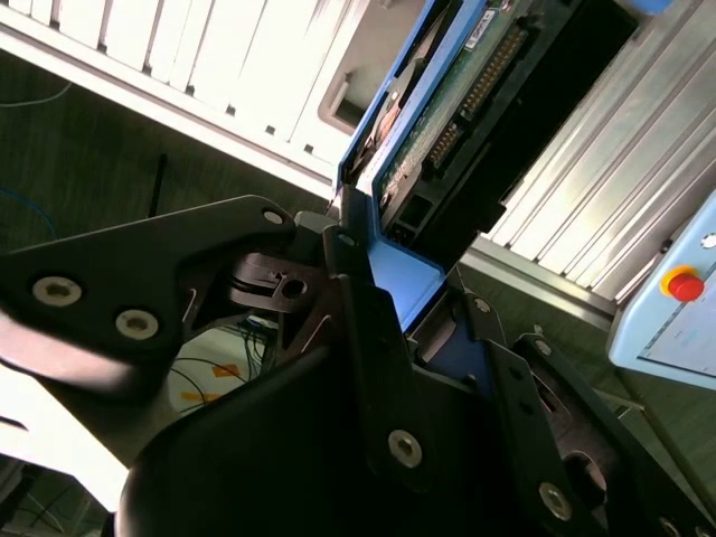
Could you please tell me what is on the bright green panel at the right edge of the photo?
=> The panel is pale blue, with a red and yellow button.
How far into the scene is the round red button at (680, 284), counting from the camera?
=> 0.443 m
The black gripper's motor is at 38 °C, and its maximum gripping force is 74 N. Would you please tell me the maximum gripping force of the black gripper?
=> The black gripper's maximum gripping force is 74 N.
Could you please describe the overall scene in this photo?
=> A black robotic gripper with metal bolts fills the lower part of the view, reaching toward a blue-framed holder that contains electronic hardware, including a circuit board and a black component. Behind it are ribbed, light-coloured metal surfaces and a dark floor. At the right edge is part of a pale blue panel with a red and yellow button.
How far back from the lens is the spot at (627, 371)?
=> 1.682 m
